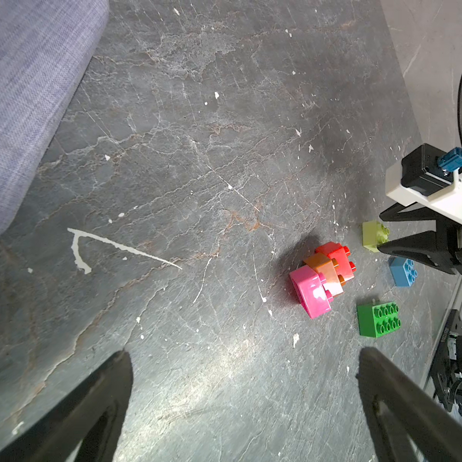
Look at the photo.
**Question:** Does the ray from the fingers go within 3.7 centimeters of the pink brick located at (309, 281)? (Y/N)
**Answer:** N

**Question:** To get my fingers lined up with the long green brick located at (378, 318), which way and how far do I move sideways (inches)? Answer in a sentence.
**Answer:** The horizontal offset in the image from the tool tip to the long green brick located at (378, 318) is 6.1 inches to the right.

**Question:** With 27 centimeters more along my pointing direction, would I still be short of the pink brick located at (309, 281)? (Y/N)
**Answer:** N

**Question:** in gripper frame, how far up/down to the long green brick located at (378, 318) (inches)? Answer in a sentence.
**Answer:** The gripper's vertical error to the long green brick located at (378, 318), expressed in its own frame, is 5.6 inches down.

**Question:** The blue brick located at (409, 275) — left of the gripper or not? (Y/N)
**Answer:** N

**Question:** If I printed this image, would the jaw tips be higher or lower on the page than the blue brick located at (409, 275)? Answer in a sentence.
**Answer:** The jaw tips are lower in the image.

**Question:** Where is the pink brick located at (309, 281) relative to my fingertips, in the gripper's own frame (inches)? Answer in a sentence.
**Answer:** The hand-frame displacement from the fingertips to the pink brick located at (309, 281) is 2.1 inches to the right, 2.0 inches down and 4.3 inches forward.

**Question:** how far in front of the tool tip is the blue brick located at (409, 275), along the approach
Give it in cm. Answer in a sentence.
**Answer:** Looking down the gripper's axis, the fingertips are behind the blue brick located at (409, 275) by 24.2 centimeters.

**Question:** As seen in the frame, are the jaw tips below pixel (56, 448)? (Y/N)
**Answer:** N.

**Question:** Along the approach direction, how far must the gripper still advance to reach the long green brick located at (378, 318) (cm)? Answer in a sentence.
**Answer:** Depth-wise, along the approach, the long green brick located at (378, 318) lies in front of the fingers by 15.8 centimeters.

